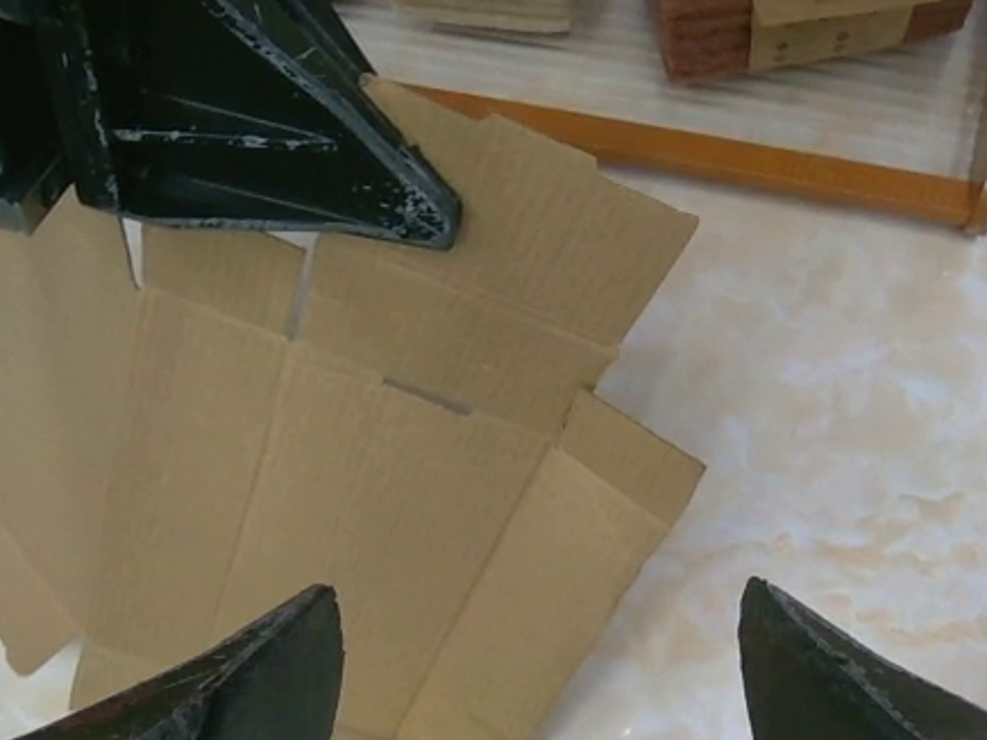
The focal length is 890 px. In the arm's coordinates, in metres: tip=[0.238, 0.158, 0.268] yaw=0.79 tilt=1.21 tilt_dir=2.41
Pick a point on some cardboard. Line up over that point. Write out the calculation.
Cardboard: at (250, 427)
Where the gripper would land: (620, 717)
Gap right in the image ≈ -0.109 m
Gap up in the image ≈ 0.078 m
Image right, in the arm's axes = (cos(yaw), sin(yaw)) = (cos(0.79), sin(0.79)) = (0.704, 0.710)
Image up, in the arm's axes = (-sin(yaw), cos(yaw)) = (-0.710, 0.704)
Move = gap right · image right + gap up · image up = -0.109 · (0.704, 0.710) + 0.078 · (-0.710, 0.704) = (-0.132, -0.022) m
Target = tip + move = (0.238, 0.158) + (-0.132, -0.022) = (0.106, 0.136) m
Distance to move = √((-0.132)² + (-0.022)²) = 0.134 m
Lined up before moving (within 0.02 m)? 0.134 ≥ 0.02, so no
